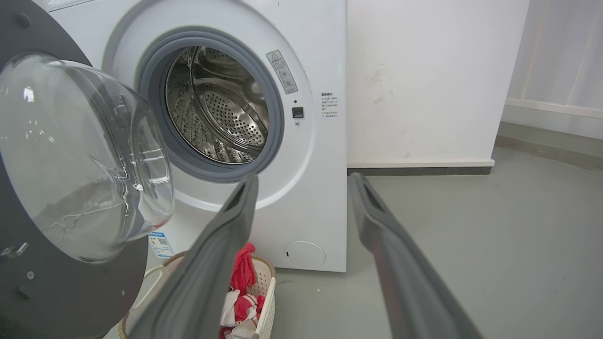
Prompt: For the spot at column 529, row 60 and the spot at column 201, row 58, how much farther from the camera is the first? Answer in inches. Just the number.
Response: 14

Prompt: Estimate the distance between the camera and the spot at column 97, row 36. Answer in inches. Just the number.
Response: 18

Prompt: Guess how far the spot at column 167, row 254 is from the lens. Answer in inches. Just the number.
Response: 29

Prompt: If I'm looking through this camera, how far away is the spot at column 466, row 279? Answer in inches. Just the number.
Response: 25

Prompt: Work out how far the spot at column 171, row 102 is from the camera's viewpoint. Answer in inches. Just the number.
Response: 23

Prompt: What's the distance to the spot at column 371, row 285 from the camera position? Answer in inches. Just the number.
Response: 25

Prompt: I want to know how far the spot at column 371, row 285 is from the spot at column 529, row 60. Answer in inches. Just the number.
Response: 58

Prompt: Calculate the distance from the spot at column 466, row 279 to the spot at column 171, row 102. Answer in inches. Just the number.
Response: 36

